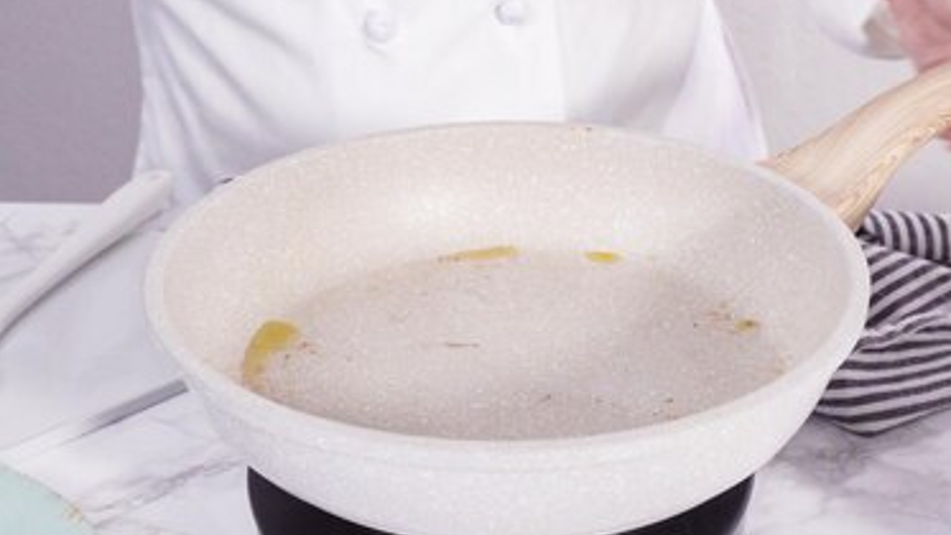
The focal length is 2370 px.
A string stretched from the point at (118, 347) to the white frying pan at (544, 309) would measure twenty-three centimetres.
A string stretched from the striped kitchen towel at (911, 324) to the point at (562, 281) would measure sixteen centimetres.
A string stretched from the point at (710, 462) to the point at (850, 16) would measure forty-five centimetres.
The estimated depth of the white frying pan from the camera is ninety-six centimetres.
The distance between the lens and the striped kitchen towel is one hundred two centimetres.
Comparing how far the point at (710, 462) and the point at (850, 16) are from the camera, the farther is the point at (850, 16).
